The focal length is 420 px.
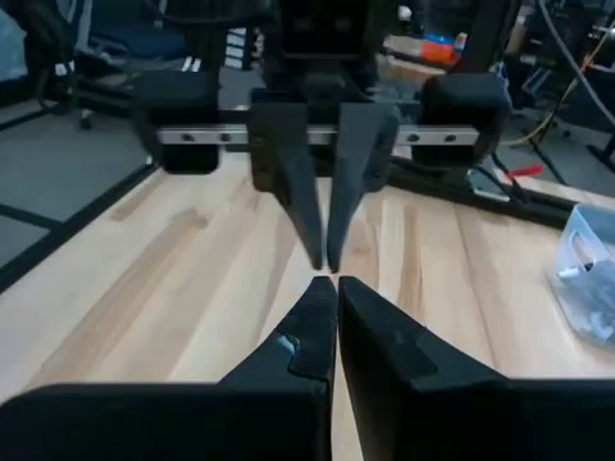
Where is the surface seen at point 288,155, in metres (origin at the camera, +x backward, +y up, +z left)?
(-0.199, 0.036, 0.009)

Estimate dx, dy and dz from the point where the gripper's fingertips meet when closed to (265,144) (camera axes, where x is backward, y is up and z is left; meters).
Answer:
(-0.097, 0.060, 0.031)

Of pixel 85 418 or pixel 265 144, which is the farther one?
pixel 265 144

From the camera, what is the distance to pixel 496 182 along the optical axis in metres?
0.58

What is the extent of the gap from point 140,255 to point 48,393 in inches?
13.83

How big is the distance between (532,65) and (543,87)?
22.76 inches

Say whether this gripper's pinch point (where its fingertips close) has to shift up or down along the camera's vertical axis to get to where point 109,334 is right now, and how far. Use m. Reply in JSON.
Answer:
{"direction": "down", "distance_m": 0.054}

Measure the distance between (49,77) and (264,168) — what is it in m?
0.56

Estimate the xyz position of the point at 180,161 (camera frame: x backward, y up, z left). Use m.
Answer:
(-0.243, 0.040, 0.074)

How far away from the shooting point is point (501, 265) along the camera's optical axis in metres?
0.47

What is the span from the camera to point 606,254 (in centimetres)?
37.0

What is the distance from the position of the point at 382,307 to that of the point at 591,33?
439.6 centimetres

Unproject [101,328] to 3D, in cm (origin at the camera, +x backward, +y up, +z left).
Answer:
(-29.0, -6.8, 14.3)

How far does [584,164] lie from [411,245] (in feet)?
13.40

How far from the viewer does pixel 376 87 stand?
216 millimetres

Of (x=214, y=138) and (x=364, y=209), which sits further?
(x=364, y=209)

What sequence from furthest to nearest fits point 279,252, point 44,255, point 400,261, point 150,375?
point 400,261 > point 279,252 > point 44,255 > point 150,375

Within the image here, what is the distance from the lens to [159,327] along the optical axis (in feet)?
0.99

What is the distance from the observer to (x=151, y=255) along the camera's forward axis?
36.6 centimetres

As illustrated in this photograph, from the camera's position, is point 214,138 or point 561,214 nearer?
point 214,138

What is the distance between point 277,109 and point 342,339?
134 millimetres

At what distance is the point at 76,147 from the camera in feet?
7.54

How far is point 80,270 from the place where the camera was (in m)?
0.33

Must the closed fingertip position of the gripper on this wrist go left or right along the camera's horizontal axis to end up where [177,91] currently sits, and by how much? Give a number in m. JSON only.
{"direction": "left", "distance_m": 0.073}

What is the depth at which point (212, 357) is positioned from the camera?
11.35 inches

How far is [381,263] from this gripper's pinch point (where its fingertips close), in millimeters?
324

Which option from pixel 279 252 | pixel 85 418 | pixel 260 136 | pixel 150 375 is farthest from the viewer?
pixel 279 252
